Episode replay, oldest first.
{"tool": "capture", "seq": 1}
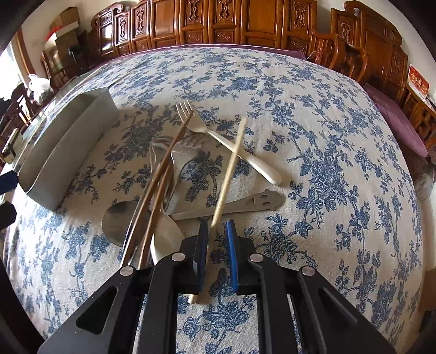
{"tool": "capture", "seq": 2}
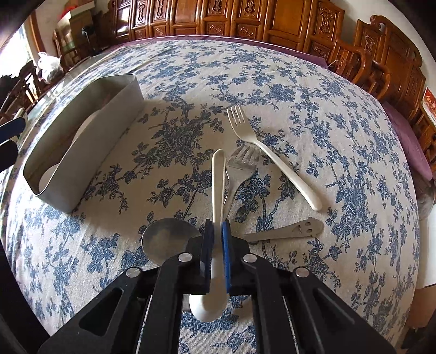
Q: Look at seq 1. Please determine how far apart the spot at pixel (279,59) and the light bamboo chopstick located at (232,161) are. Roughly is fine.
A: 406 millimetres
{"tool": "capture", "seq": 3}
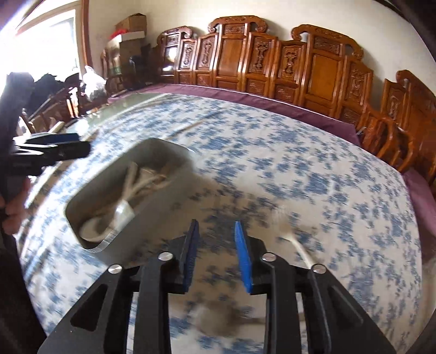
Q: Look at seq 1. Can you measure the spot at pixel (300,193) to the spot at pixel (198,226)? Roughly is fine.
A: 100 millimetres
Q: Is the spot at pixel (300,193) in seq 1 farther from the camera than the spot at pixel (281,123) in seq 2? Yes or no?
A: No
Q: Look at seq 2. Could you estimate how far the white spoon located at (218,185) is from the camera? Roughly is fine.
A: 140 millimetres
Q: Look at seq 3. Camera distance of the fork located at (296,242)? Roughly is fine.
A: 198 millimetres
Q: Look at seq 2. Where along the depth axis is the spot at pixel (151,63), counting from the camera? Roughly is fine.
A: 320 millimetres
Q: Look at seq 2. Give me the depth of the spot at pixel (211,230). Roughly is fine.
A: 107 millimetres
